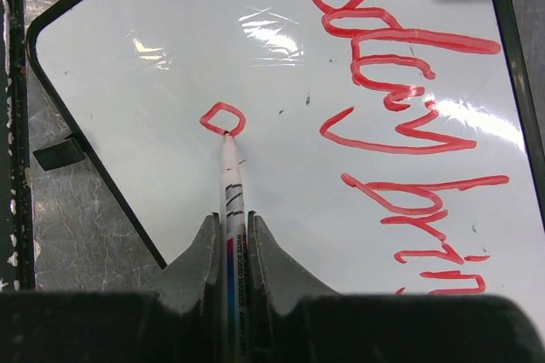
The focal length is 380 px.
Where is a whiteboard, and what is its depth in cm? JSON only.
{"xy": [182, 39], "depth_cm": 17.3}
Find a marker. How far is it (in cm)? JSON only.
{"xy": [239, 251], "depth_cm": 10.1}
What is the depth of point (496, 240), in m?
0.18
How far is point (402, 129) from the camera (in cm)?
16.6
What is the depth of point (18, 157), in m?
0.23
